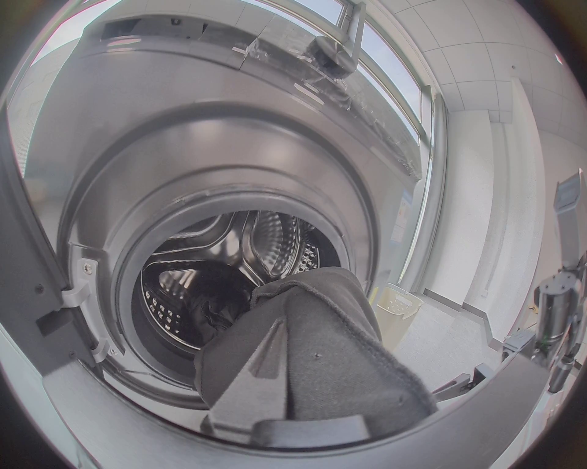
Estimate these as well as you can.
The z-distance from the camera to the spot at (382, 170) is 21.1 cm.
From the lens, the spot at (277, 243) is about 50.8 cm away.
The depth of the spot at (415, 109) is 131.0 cm.
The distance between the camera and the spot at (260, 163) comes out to 13.6 cm.
